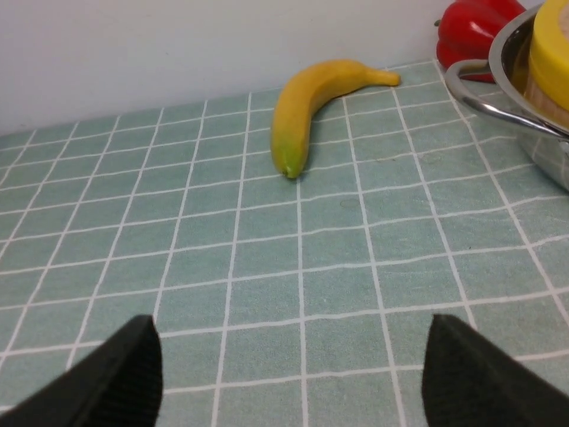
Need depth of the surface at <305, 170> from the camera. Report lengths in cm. About 40.0 centimeters from the camera.
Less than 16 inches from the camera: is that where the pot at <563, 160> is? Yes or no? Yes
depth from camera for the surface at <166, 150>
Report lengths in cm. Somewhere near 45.3 centimeters.
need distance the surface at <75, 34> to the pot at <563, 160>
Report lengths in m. Around 0.401 meters, point to point.
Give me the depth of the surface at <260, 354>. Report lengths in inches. Estimated at 10.9 inches.
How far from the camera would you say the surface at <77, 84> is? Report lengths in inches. About 19.8 inches from the camera.
